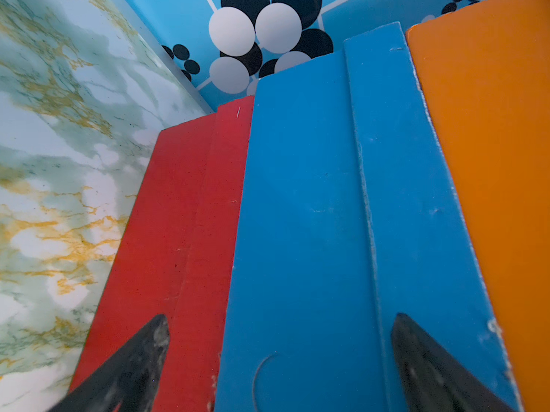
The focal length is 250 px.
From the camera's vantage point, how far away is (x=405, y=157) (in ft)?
0.434

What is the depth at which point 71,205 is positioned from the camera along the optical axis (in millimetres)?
182

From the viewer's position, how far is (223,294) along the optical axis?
150mm

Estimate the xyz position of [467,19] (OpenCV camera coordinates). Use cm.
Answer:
(13.0, -11.8, 15.9)

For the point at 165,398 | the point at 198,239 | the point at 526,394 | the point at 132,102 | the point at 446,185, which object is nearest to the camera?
the point at 526,394

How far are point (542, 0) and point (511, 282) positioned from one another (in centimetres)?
16.6

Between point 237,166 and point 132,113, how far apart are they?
0.432 feet

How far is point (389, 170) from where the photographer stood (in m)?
0.133

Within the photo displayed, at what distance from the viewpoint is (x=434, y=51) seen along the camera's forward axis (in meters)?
0.159

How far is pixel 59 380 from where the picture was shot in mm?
169

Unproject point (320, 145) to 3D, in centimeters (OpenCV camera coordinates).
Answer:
(3.1, -3.8, 16.2)

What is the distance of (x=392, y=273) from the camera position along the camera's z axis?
11.4cm

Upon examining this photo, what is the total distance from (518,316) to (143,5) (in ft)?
1.276

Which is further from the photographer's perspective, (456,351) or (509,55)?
(509,55)

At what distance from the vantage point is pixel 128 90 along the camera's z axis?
23.4 cm

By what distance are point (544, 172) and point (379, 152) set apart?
69mm

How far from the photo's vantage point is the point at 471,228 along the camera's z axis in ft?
0.368

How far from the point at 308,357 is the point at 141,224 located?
168 millimetres

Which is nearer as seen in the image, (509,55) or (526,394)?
(526,394)

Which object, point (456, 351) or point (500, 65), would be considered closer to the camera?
point (456, 351)

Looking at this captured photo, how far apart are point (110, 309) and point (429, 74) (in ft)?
0.873

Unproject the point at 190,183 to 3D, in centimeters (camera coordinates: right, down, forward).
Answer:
(-7.1, -1.9, 21.1)

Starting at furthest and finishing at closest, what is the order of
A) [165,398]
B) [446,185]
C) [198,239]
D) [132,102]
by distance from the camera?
[132,102] > [198,239] > [165,398] > [446,185]
